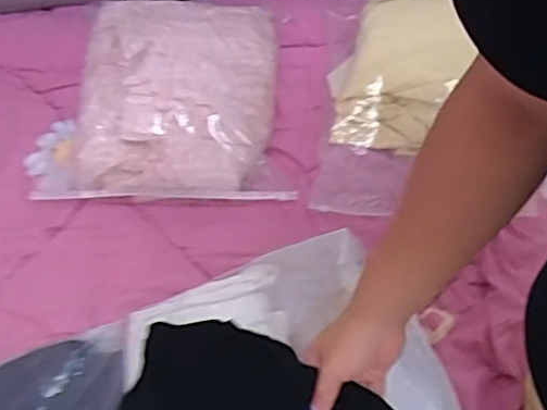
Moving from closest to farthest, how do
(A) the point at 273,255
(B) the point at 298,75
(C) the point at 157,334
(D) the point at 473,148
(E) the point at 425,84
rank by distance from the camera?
(D) the point at 473,148 < (C) the point at 157,334 < (A) the point at 273,255 < (E) the point at 425,84 < (B) the point at 298,75

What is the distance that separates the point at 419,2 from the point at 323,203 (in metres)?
0.31

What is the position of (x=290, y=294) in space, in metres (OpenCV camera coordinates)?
(0.020, 0.102, 0.710)

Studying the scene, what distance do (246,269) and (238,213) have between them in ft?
0.40

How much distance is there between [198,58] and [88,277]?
32.1 cm

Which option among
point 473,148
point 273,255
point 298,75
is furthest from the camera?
point 298,75

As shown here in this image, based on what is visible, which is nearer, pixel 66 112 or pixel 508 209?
pixel 508 209

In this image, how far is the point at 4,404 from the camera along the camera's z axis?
682 mm

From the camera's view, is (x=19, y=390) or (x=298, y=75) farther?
(x=298, y=75)

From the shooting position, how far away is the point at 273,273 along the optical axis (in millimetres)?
722

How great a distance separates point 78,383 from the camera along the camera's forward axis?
0.68 metres

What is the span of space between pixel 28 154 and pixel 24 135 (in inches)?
1.33

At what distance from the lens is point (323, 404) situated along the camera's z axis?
525 millimetres

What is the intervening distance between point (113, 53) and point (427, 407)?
0.61 meters

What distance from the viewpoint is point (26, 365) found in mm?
714

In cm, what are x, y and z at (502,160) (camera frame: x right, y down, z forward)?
(15.1, -2.9, 40.2)

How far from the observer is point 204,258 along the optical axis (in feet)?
2.66

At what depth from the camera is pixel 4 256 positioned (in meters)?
0.83

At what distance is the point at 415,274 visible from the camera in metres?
0.47

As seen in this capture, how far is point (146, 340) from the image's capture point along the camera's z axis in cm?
64.7

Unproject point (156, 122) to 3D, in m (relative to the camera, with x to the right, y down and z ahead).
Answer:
(-0.149, -0.106, 0.788)

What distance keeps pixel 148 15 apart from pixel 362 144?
0.34m

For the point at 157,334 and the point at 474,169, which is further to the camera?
the point at 157,334
